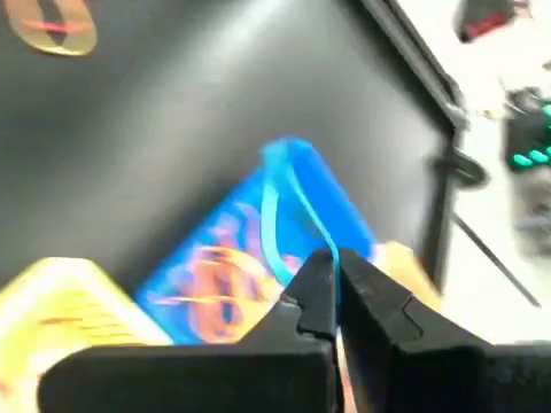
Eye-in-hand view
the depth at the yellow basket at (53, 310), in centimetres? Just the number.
19.7

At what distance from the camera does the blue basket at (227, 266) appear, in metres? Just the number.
0.258

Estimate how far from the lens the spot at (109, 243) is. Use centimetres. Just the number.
22.6

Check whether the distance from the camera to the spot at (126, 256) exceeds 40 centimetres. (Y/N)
N.

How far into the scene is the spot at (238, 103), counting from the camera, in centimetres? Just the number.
30.4

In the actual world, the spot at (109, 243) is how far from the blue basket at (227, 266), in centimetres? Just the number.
7.6

